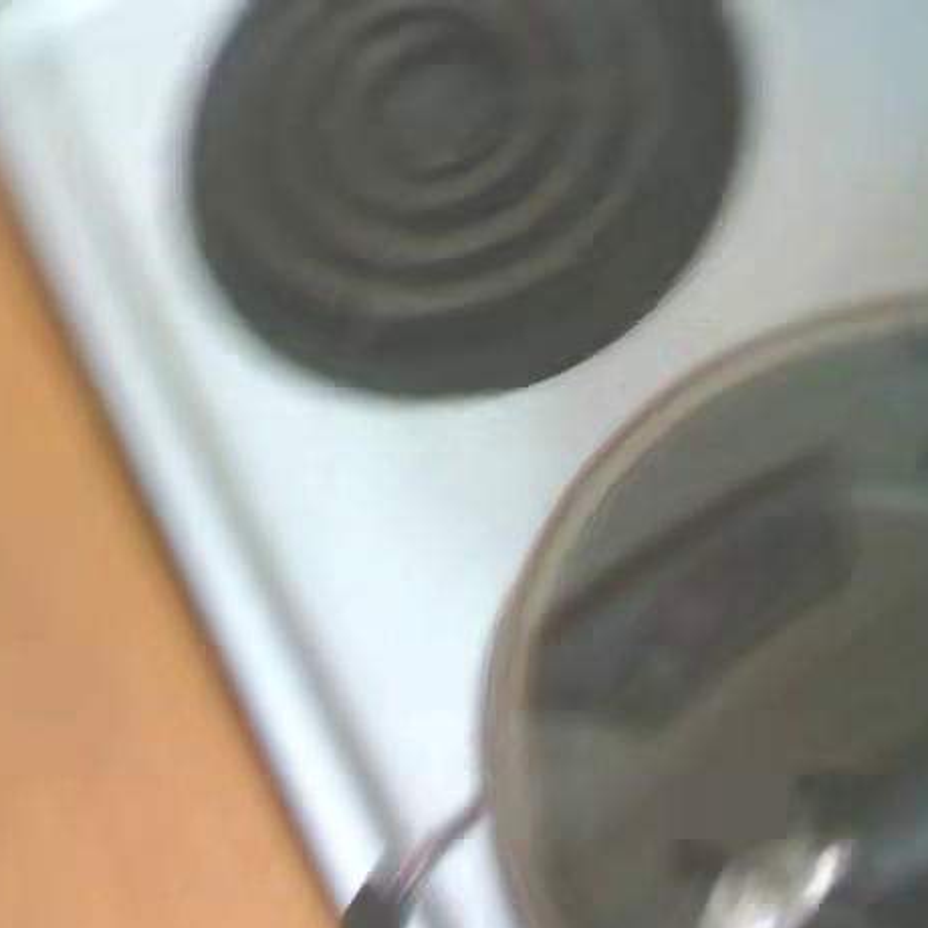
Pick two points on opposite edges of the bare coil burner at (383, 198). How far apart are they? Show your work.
True size: about 18.8 cm
Edge pixels: (190, 198), (721, 198)
Size in pixels = 721 - 190 = 531 px
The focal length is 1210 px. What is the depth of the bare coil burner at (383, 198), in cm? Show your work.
Depth = focal length * true size / size in pixels = 1210 * 18.8 / 531 = 42.8 cm
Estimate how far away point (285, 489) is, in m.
0.415
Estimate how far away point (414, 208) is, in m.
0.430
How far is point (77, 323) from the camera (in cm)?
44.0
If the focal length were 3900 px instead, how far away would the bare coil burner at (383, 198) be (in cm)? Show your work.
Depth = focal length * true size / size in pixels = 3900 * 18.8 / 531 = 138.1 cm
